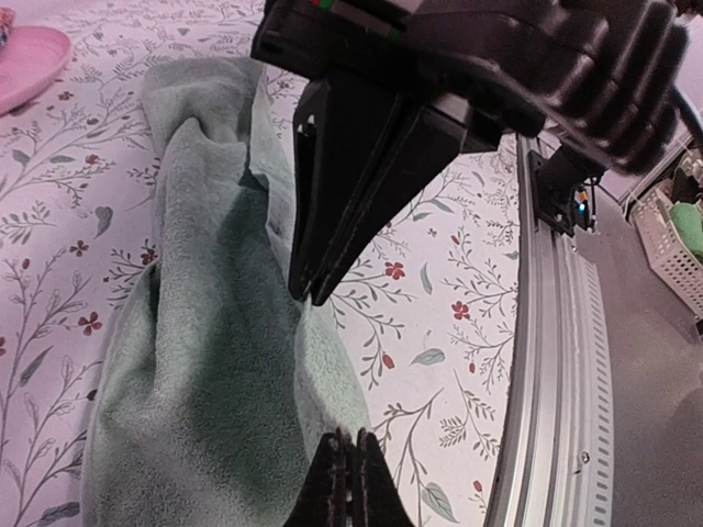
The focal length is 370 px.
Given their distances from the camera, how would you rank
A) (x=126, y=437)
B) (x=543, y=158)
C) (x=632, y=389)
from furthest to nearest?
1. (x=543, y=158)
2. (x=632, y=389)
3. (x=126, y=437)

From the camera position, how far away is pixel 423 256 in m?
0.310

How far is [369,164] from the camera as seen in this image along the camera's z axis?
111 millimetres

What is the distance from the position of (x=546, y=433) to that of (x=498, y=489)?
0.228ft

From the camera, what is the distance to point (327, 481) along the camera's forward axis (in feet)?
0.224

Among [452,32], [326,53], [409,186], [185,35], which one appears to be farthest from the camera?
[185,35]

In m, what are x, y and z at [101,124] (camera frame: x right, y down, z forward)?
(-0.214, -0.116, 0.264)

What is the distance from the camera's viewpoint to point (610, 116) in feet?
0.116

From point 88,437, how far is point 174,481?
0.048 m

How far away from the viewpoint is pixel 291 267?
5.39 inches

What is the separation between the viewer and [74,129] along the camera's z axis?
0.818 ft

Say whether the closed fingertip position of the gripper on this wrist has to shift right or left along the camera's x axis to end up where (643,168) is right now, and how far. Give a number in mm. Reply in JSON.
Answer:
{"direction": "right", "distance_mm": 41}

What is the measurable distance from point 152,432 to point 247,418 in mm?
49

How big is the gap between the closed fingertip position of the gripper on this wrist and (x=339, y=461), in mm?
17

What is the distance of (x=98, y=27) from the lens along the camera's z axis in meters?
0.358

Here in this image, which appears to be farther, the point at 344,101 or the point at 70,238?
the point at 70,238

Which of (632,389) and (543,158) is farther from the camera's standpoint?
(543,158)

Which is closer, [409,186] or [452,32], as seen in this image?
[452,32]

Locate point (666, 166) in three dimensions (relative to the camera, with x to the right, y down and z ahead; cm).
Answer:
(63.7, -18.3, 54.7)

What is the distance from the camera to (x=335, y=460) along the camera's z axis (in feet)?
0.252

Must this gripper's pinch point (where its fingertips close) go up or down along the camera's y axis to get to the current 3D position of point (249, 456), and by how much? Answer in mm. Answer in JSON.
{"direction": "down", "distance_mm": 44}

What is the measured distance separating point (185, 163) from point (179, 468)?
17.6 cm

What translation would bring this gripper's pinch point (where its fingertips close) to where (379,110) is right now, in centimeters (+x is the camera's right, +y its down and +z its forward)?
(0.9, -9.4, 0.9)

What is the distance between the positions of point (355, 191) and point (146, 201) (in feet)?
0.630

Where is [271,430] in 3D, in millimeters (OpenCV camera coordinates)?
(-38, 87, 173)

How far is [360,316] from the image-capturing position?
0.250m

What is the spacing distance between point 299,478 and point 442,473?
0.092 metres
